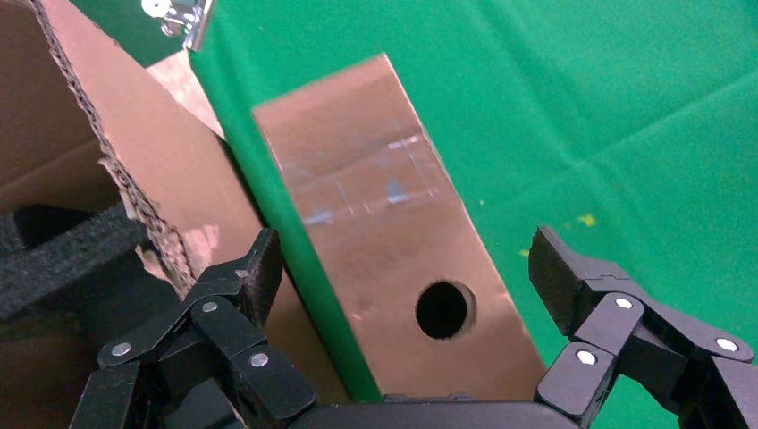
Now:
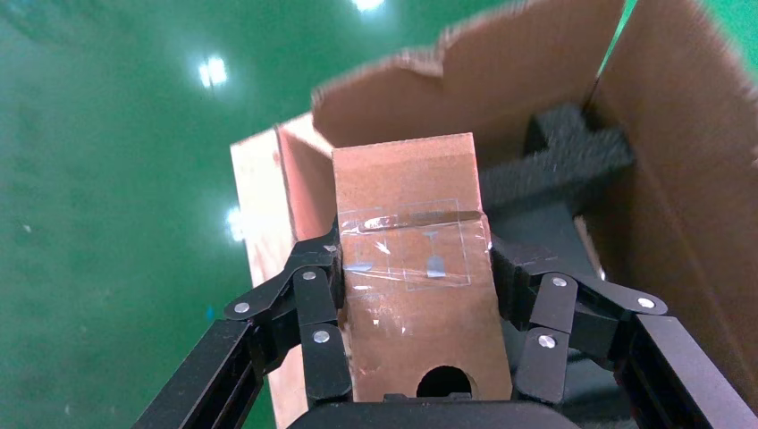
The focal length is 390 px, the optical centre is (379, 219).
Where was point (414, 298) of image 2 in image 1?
moved
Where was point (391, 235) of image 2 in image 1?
moved
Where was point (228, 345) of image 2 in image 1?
on the gripper
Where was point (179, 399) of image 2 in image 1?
on the gripper
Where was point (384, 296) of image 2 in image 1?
moved
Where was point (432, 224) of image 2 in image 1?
moved
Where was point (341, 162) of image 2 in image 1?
moved
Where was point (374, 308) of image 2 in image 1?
moved
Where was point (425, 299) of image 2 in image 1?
moved
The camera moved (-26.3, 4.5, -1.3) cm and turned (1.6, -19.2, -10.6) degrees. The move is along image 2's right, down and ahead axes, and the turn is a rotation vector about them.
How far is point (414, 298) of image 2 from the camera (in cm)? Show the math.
Same point in image 1: it moved, so can't triangulate
Depth by eye: about 13.8 cm
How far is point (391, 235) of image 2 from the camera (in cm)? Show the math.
Same point in image 1: it moved, so can't triangulate
Depth by eye: about 14.4 cm
